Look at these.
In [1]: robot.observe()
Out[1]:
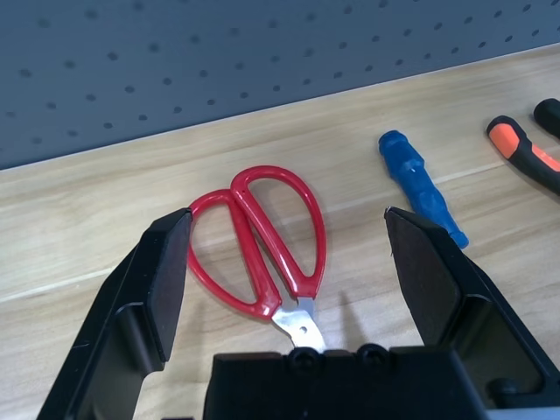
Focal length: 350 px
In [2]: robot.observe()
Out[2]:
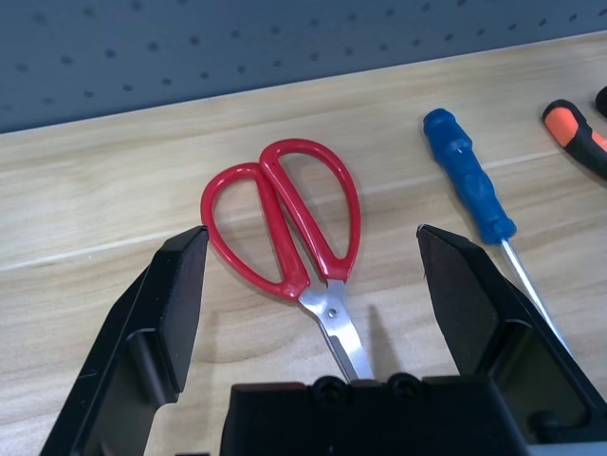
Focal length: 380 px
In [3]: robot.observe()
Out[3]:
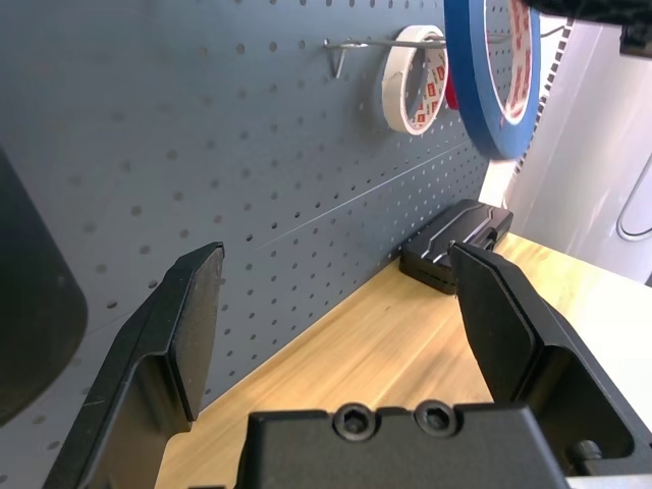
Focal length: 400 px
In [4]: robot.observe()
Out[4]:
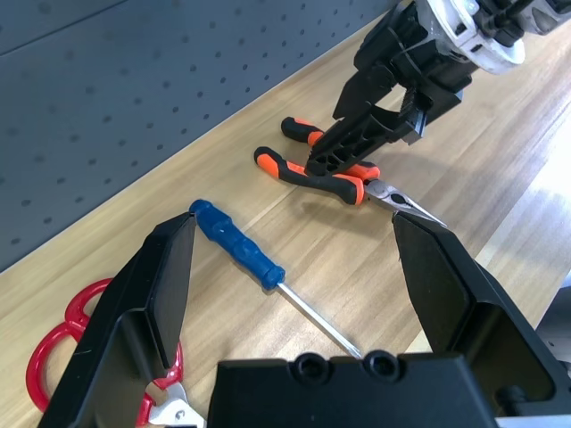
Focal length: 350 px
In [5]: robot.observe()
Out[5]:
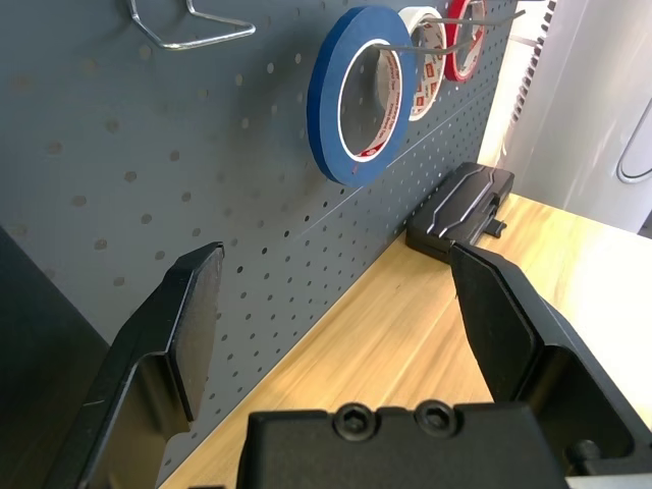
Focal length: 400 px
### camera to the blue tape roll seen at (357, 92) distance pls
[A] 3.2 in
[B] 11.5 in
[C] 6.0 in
[B]

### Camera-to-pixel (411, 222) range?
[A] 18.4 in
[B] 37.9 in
[A]

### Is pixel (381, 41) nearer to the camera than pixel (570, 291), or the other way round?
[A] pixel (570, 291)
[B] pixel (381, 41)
[B]

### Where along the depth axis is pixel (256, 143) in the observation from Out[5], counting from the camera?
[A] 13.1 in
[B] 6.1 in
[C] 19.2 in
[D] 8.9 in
[D]

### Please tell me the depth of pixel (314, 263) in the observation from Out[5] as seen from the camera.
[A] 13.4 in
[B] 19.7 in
[A]

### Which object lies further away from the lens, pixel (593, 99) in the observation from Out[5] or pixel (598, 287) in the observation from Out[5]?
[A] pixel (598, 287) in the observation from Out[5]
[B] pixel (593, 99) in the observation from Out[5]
[B]

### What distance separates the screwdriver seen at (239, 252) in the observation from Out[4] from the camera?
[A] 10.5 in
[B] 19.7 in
[A]

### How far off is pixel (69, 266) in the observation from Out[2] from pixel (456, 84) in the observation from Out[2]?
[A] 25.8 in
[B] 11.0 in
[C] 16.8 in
[B]

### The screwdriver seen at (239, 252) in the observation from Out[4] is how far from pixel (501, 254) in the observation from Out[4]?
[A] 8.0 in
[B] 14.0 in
[A]

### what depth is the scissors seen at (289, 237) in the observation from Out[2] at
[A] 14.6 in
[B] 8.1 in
[B]

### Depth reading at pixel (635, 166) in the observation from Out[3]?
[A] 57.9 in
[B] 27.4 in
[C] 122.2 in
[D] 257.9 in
[B]

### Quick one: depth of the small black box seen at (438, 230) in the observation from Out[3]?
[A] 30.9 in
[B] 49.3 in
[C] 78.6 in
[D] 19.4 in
[D]

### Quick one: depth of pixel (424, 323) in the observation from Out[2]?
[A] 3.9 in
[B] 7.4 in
[B]

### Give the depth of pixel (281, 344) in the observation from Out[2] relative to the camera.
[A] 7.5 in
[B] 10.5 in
[A]

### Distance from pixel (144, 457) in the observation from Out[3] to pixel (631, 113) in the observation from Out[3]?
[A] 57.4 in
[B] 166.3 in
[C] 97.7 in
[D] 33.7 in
[D]

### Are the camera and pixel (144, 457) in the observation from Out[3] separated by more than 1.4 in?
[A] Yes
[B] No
[A]

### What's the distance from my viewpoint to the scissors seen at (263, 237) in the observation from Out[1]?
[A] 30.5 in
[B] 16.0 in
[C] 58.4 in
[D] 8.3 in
[D]

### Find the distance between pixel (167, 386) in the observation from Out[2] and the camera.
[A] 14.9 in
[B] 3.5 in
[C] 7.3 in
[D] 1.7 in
[B]

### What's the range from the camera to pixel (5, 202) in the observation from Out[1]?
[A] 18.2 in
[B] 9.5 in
[B]

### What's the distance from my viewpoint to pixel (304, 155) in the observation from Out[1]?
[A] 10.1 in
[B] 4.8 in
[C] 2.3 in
[A]

